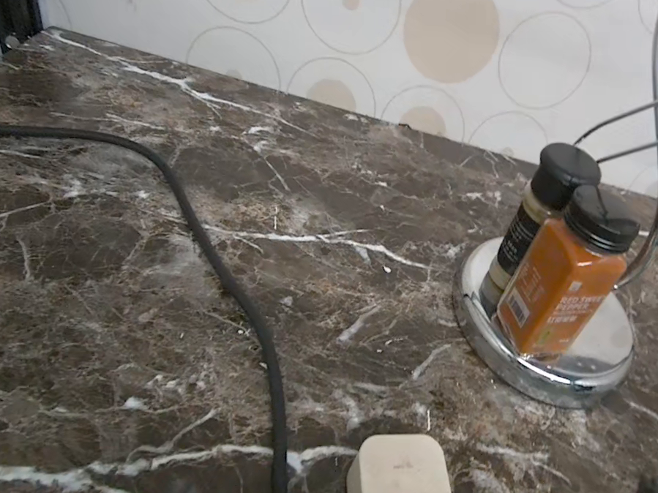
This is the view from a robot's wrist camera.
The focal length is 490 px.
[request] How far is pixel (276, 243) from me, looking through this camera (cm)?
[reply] 38.5 centimeters
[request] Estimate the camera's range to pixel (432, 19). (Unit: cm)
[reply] 51.1 centimeters
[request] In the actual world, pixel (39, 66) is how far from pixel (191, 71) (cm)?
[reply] 12.6 centimeters
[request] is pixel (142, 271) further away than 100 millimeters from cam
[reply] yes
